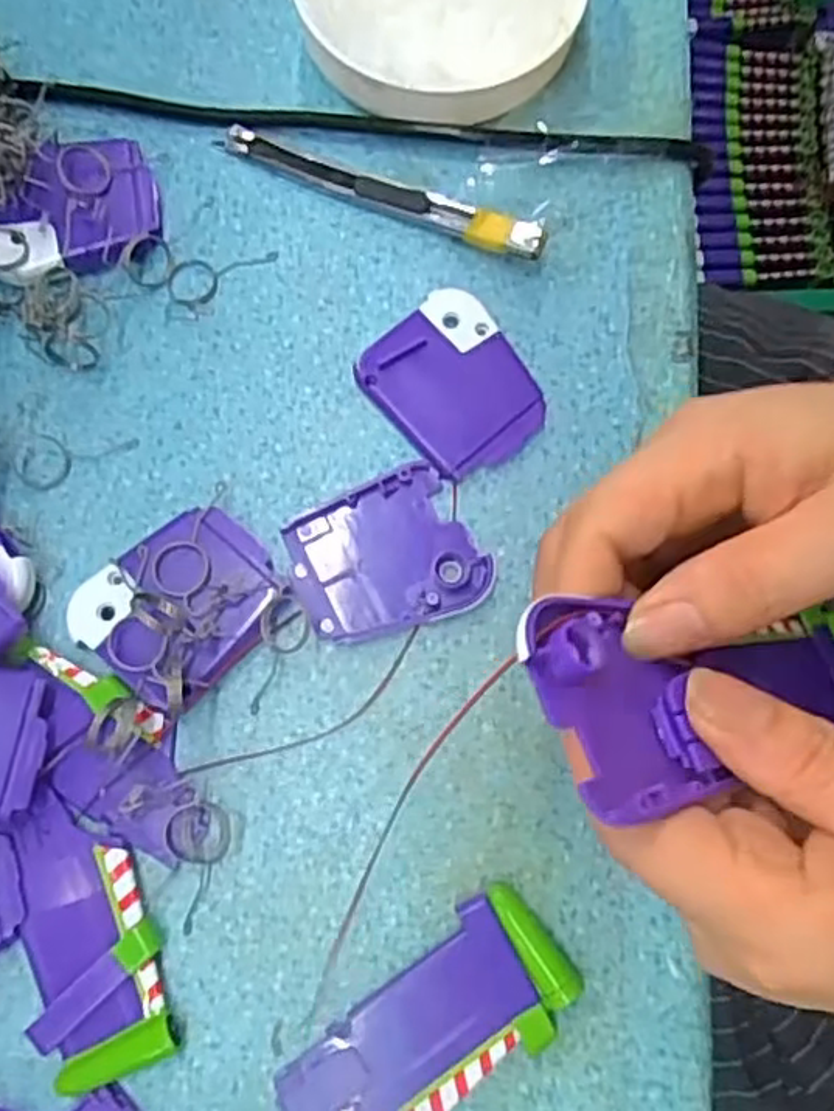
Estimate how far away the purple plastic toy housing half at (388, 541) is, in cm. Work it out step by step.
Edge pixels: (300, 605), (464, 524)
Real span across the line of sight ~ 6.1 cm
Apparent span = sqrt((464 - 300)**2 + (605 - 524)**2) = 183 px
Focal length ~ 920 px
Distance = focal length * real span / apparent span = 920 * 6.1 / 183 = 30.7 cm
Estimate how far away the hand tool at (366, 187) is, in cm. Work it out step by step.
Edge pixels: (225, 143), (544, 246)
Real span across the line of sight ~ 12.2 cm
Apparent span = sqrt((544 - 225)**2 + (246 - 143)**2) = 335 px
Distance = focal length * real span / apparent span = 920 * 12.2 / 335 = 33.5 cm
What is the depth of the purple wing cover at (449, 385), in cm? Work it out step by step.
Edge pixels: (400, 321), (516, 454)
Real span across the line of sight ~ 6.2 cm
Apparent span = sqrt((516 - 400)**2 + (454 - 321)**2) = 176 px
Distance = focal length * real span / apparent span = 920 * 6.2 / 176 = 32.4 cm
